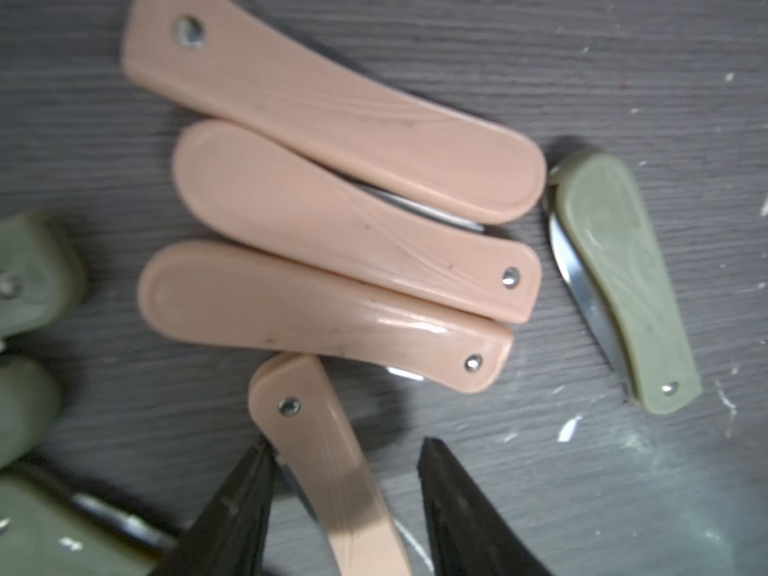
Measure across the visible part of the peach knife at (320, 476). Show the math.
Real size ≈ 2.1 cm
Edge pixels: (293, 489), (364, 456)
Size in the image = √((364 - 293)² + (489 - 456)²) = 78 px
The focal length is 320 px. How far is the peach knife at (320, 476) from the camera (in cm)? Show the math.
Depth = focal length · real size / size in the image = 320 · 2.1 / 78 = 8.6 cm
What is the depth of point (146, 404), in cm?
8.2
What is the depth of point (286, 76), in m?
0.067
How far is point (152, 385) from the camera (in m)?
0.081
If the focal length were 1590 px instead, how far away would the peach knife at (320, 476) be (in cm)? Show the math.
Depth = focal length · real size / size in the image = 1590 · 2.1 / 78 = 42.8 cm
